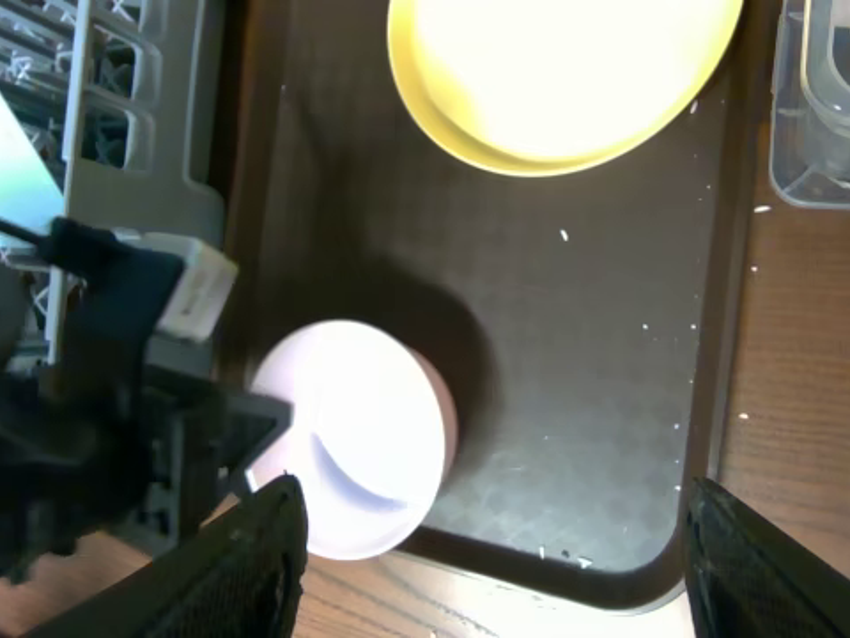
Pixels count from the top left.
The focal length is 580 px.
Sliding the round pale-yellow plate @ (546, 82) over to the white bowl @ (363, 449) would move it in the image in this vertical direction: down.
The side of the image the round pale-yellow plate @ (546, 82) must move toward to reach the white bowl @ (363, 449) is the left.
